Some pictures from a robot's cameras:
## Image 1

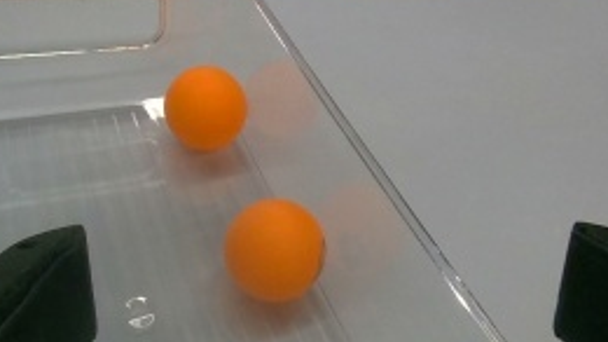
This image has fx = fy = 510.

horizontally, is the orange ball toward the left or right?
left
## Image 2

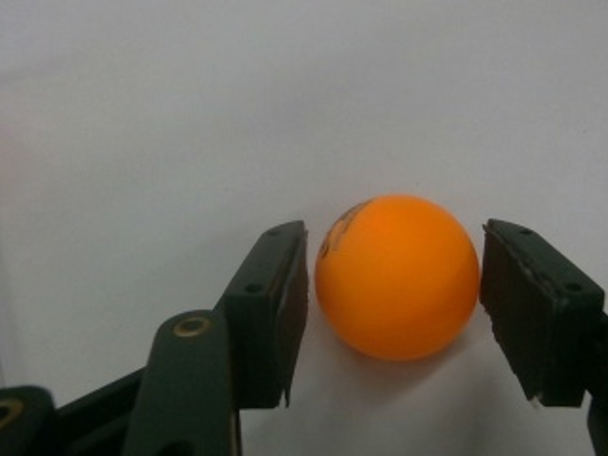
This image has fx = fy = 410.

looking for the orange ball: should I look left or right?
right
